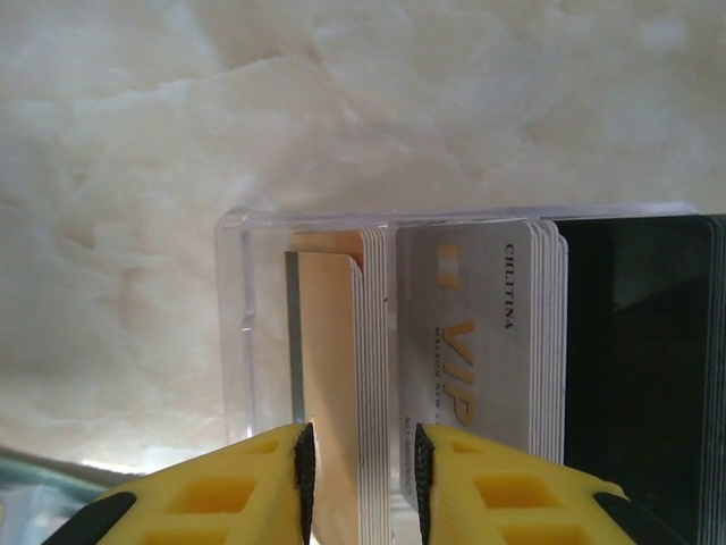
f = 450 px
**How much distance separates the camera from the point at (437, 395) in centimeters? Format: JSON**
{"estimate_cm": 11.8}

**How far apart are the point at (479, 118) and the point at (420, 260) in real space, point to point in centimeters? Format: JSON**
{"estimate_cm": 6.0}

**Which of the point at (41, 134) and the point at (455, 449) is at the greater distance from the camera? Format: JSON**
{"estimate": "point at (41, 134)"}

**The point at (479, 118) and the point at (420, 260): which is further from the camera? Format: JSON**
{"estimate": "point at (479, 118)"}

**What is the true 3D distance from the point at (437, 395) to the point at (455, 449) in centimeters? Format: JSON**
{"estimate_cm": 3.9}

